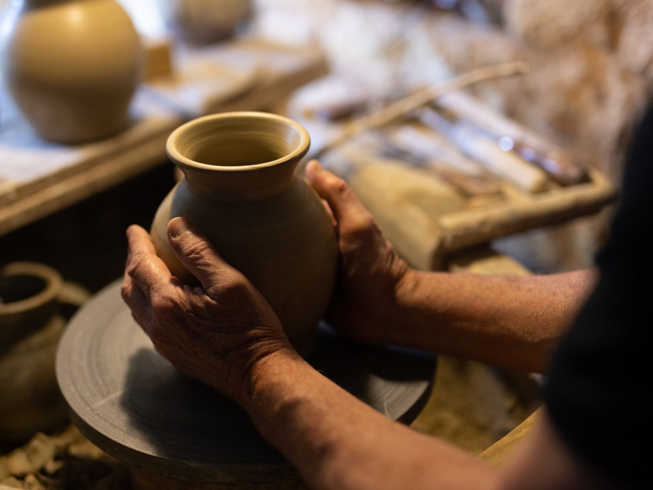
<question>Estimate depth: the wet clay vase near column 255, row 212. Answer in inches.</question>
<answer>That's 28.3 inches.</answer>
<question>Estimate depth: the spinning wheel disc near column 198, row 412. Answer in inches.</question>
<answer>That's 29.1 inches.</answer>
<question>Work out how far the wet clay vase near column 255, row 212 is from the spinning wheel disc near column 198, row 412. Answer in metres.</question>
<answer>approx 0.171 metres</answer>
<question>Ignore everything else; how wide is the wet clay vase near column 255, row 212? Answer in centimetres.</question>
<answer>About 12.9 centimetres across.</answer>
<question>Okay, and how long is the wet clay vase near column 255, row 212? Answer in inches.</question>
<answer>Best guess, 8.0 inches.</answer>
